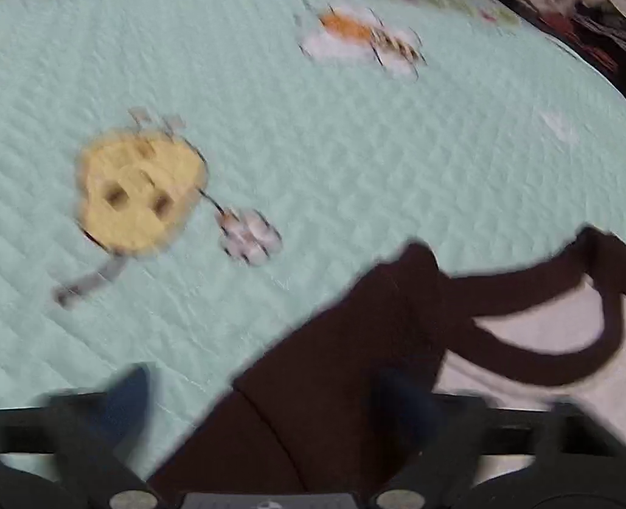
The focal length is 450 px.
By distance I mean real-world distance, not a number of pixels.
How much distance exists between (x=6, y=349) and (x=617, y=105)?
742mm

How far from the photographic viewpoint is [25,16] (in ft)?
1.083

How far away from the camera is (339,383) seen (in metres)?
0.149

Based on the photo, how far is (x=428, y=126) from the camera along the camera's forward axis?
1.079ft

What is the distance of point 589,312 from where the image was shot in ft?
0.752

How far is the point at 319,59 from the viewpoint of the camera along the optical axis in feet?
1.178

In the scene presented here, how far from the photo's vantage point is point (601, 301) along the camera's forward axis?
0.239m

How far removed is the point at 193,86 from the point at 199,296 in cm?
17.3

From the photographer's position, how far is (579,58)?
2.071 ft

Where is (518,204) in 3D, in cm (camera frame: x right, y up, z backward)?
(14.4, 3.5, -29.5)

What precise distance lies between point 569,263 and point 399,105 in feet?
0.573

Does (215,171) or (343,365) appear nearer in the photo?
(343,365)

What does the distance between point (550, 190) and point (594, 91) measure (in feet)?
1.198

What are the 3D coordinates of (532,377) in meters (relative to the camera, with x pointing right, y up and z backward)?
(0.101, -0.055, -0.186)

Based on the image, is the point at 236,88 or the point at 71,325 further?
the point at 236,88

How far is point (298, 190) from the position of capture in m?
0.247

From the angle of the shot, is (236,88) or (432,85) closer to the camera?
(236,88)
